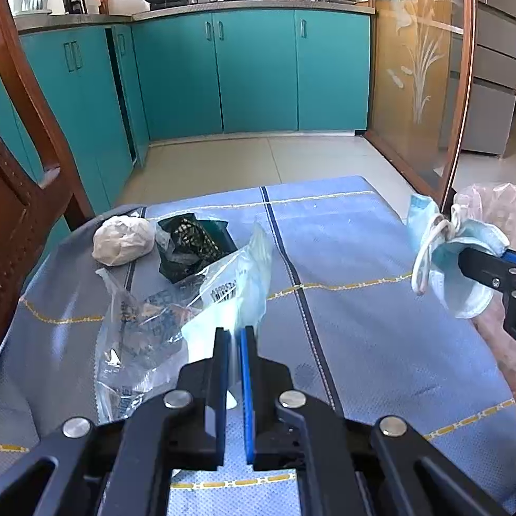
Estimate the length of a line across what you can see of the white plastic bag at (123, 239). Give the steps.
Real span ≈ 5.2 cm
Opposite edges: (123, 216), (123, 264)
Span in pixels = 264 - 216 = 48 px
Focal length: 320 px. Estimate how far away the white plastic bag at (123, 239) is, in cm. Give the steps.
Distance from the camera = focal length · real span / span in pixels = 320 · 5.2 / 48 = 34.7 cm
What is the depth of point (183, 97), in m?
1.601
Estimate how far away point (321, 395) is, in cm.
21.0
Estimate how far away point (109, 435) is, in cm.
6.5
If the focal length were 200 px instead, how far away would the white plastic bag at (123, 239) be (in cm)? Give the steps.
Distance from the camera = focal length · real span / span in pixels = 200 · 5.2 / 48 = 21.7 cm
